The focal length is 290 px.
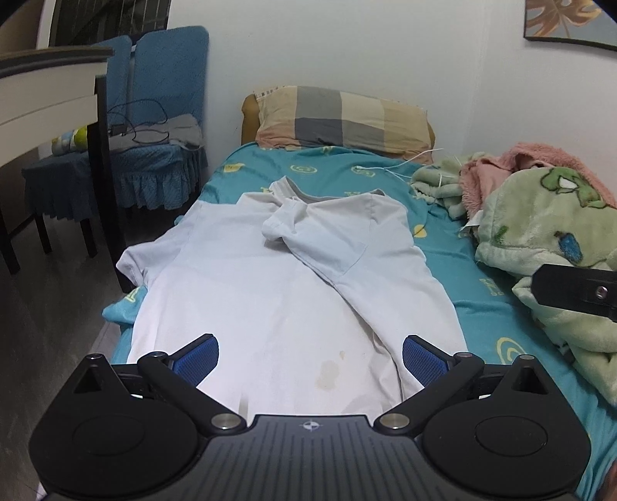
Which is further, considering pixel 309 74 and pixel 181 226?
pixel 309 74

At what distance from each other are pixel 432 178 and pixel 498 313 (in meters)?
0.529

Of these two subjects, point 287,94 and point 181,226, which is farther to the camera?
point 287,94

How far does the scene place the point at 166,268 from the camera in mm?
333

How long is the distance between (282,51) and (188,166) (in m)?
0.650

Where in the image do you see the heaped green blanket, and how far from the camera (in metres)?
[540,231], 0.365 metres

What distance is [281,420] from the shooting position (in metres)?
0.060

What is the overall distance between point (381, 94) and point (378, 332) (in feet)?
3.954

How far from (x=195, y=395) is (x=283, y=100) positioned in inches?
44.34

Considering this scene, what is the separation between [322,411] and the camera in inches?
8.70

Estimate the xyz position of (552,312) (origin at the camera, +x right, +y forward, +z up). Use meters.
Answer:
(0.360, 0.313, -0.065)

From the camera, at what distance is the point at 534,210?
1.324 feet

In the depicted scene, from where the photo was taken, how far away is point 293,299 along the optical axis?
321 millimetres

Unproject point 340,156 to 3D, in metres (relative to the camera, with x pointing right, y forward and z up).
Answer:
(0.093, 0.875, 0.362)

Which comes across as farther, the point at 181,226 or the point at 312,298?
the point at 181,226

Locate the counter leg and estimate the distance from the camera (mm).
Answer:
(106, 174), 600 mm

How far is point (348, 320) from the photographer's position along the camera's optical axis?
30.6 cm

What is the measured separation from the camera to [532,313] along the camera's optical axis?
14.34 inches

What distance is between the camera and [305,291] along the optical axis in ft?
1.094
